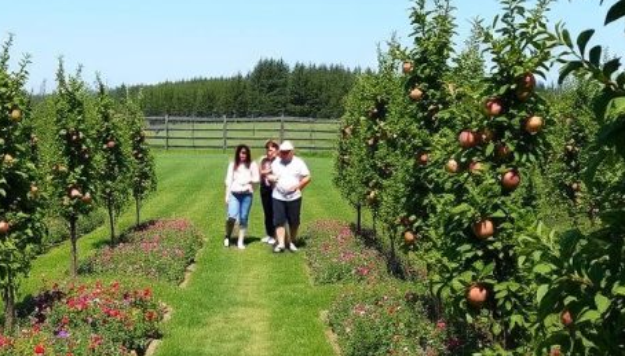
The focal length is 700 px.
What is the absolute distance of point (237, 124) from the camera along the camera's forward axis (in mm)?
54439

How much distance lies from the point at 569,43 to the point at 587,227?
1499 centimetres

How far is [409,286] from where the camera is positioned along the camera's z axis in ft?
40.9

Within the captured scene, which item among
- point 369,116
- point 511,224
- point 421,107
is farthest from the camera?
point 369,116

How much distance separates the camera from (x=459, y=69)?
10.2 meters

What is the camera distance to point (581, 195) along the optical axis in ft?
55.1

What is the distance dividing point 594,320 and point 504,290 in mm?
4196

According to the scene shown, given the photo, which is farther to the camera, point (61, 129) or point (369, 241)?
point (369, 241)

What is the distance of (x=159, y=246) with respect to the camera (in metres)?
15.4

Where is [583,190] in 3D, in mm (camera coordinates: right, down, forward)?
(5562, 185, 16584)

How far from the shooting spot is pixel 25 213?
390 inches

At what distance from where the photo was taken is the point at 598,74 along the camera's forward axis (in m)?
3.35

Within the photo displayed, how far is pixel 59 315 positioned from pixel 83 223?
1106 cm

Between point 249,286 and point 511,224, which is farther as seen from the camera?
point 249,286

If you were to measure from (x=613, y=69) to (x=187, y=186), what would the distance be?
88.8 ft

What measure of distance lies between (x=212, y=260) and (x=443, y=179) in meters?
8.65

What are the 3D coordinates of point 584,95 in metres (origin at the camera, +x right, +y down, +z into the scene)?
(5.96, -1.94, 17.41)

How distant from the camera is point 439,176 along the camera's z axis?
26.6 feet

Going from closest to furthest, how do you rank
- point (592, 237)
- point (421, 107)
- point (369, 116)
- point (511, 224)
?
point (592, 237)
point (511, 224)
point (421, 107)
point (369, 116)

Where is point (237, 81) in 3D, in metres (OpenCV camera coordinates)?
(-8.41, -10.69, 77.32)

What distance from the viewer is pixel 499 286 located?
24.8 feet

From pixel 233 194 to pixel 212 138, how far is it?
122ft
